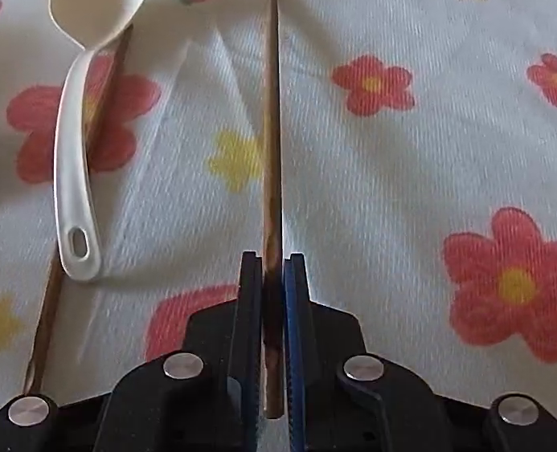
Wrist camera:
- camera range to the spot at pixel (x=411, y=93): 19.4 cm
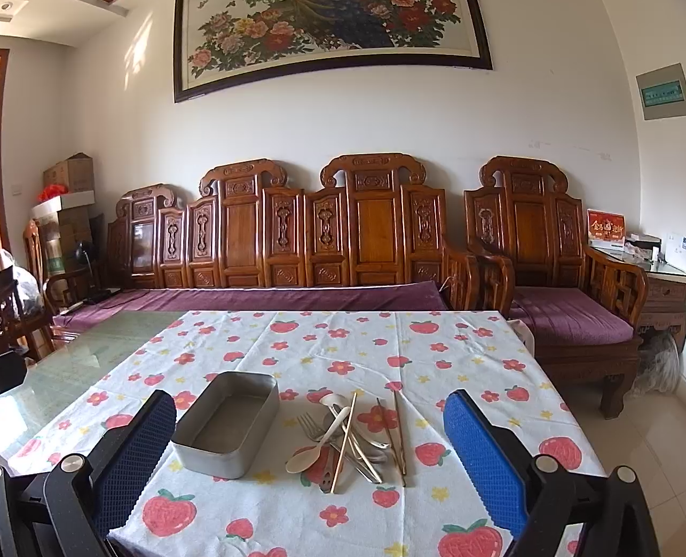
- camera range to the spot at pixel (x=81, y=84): 162.5 cm
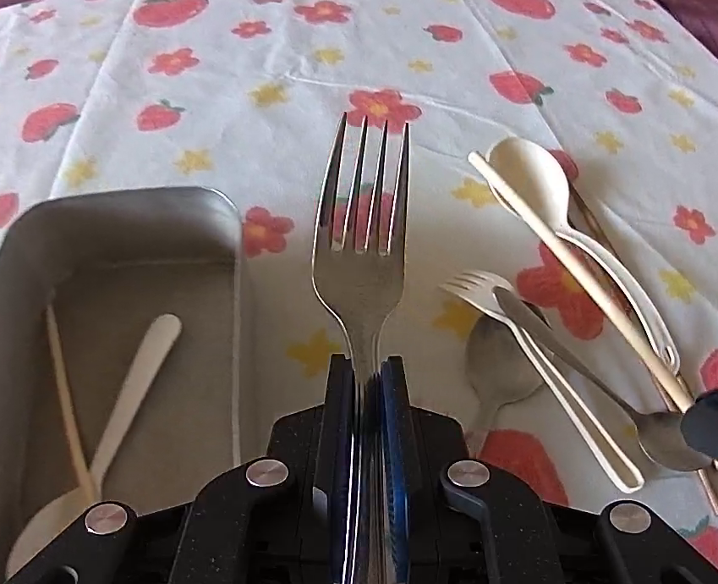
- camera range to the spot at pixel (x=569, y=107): 37.6 cm
